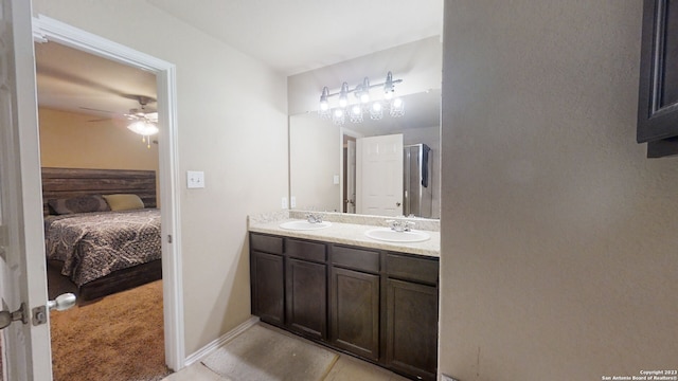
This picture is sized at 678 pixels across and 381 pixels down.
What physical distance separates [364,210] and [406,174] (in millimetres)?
500

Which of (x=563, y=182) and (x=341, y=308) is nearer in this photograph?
(x=563, y=182)

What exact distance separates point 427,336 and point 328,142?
1.85 metres

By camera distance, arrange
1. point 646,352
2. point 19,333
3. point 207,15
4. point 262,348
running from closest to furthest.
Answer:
point 646,352, point 19,333, point 207,15, point 262,348

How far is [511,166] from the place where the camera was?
2.14 ft

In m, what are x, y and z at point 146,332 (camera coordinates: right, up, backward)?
(-1.60, -1.18, -2.07)

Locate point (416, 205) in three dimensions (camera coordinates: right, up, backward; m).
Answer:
(0.66, -0.13, -2.10)

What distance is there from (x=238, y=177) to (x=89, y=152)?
426 cm

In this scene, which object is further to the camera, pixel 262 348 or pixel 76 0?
pixel 262 348

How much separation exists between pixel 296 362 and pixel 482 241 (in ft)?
5.48

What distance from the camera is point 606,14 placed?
1.82 feet

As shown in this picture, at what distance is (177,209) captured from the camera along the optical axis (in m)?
1.65

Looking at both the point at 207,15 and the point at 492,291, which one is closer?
the point at 492,291

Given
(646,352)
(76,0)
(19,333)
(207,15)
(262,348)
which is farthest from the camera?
(262,348)

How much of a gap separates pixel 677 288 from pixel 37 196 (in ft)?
4.95

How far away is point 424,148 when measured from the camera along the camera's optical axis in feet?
6.79

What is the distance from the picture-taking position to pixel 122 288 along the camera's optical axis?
9.23ft

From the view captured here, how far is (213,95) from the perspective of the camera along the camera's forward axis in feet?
6.10

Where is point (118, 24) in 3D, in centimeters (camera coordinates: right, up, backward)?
(-122, 92, -137)

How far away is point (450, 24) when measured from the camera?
2.35ft

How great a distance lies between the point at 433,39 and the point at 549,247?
1.79 meters

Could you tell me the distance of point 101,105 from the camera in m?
3.68

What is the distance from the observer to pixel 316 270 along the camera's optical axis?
73.9 inches
